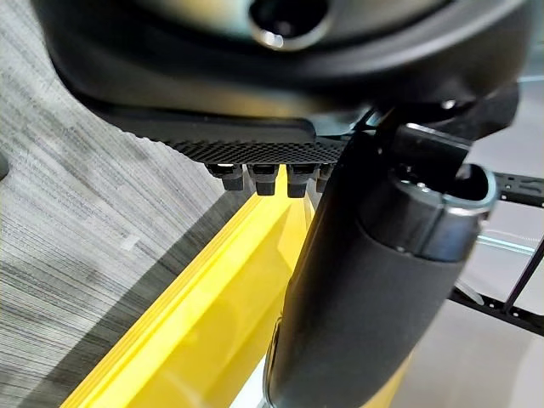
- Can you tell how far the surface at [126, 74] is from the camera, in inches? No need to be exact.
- It's 2 in away.
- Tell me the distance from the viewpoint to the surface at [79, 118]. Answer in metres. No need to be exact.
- Maybe 0.52 m.
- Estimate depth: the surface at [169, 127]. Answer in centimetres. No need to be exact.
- 6 cm from the camera.
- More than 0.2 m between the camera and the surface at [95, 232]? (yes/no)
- Yes
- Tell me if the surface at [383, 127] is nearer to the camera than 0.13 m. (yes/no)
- Yes
